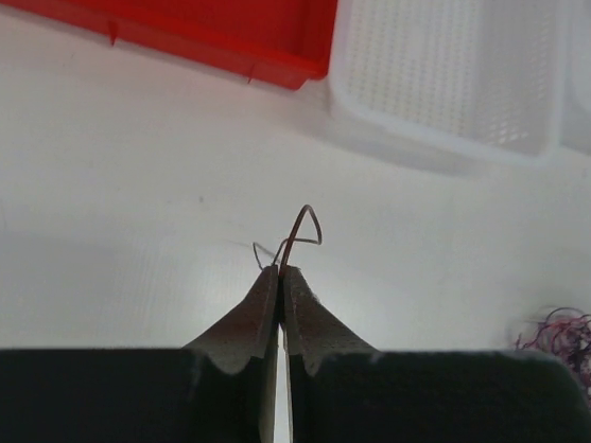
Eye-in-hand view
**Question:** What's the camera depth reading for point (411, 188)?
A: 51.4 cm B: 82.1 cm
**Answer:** A: 51.4 cm

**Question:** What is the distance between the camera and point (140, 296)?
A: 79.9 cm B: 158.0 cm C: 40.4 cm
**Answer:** C: 40.4 cm

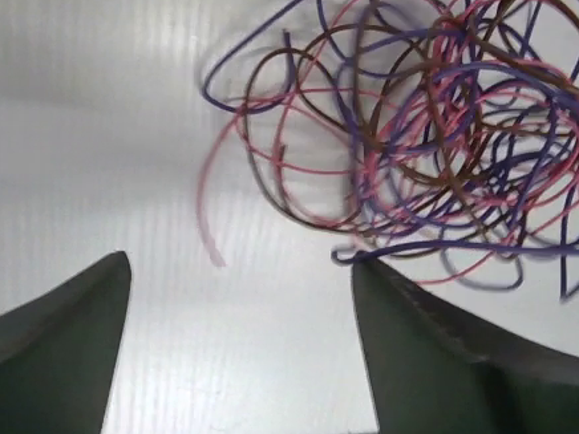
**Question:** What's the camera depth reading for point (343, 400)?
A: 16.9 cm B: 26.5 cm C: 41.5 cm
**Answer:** B: 26.5 cm

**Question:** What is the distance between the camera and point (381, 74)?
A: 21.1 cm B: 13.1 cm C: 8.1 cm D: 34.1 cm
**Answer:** A: 21.1 cm

